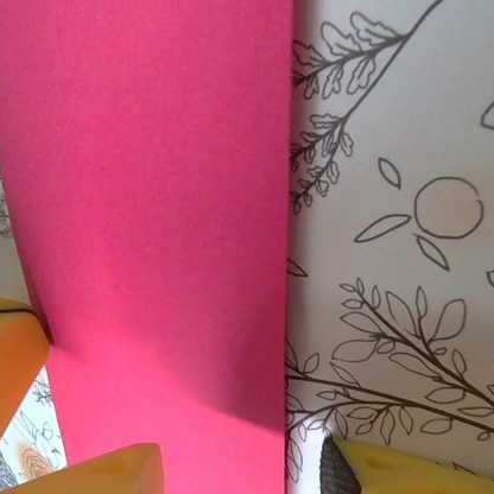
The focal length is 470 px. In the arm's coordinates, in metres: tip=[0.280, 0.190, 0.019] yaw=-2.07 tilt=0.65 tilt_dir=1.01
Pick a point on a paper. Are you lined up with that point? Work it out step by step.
Paper: pixel (152, 214)
Spot straight below the gripper: (270, 437)
Offset right in the image ~ -0.028 m
Offset up in the image ~ 0.045 m
Image right, in the arm's axes = (cos(yaw), sin(yaw)) = (cos(-2.07), sin(-2.07)) = (-0.479, -0.878)
Image up, in the arm's axes = (-sin(yaw), cos(yaw)) = (0.878, -0.479)
Move = offset right * image right + offset up * image up = -0.028 * (-0.479, -0.878) + 0.045 * (0.878, -0.479) = (0.053, 0.003) m
Goal = tip + move = (0.280, 0.190) + (0.053, 0.003) = (0.333, 0.193) m
Distance to move = sqrt(0.053**2 + 0.003**2) = 0.053 m
Lined up (within 0.02 m)? 0.053 >= 0.02, so no
